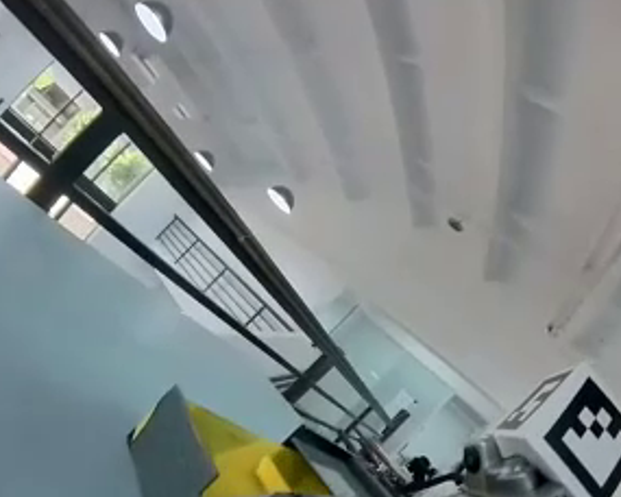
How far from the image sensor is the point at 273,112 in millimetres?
5416

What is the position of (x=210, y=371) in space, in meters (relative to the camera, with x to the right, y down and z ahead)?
(-0.180, 0.214, 0.538)

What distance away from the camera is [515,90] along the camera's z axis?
2.644 metres

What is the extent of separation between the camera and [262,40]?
4297mm

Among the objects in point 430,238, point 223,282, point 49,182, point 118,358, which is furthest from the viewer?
point 223,282

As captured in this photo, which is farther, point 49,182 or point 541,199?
point 541,199

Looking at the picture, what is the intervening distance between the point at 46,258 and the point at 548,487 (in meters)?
0.553

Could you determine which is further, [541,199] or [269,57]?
[269,57]

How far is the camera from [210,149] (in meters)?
7.028

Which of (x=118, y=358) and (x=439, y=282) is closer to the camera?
(x=118, y=358)

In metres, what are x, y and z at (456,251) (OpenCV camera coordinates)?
(2.211, -0.019, 4.899)

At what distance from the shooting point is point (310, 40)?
156.55 inches

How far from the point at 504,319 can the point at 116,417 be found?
5146 millimetres

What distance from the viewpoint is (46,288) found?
30.4 cm

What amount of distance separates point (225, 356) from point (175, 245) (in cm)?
667.3

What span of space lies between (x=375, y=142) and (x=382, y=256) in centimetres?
177.5

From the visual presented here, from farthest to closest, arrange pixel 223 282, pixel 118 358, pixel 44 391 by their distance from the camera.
pixel 223 282
pixel 118 358
pixel 44 391

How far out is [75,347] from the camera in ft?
0.845

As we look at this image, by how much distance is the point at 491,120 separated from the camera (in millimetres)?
3117

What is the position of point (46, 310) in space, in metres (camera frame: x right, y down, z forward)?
(-0.261, 0.047, 0.268)

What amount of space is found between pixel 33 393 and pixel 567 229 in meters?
4.116

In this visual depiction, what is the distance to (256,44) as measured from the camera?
441.5 cm

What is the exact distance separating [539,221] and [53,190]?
4.104 m
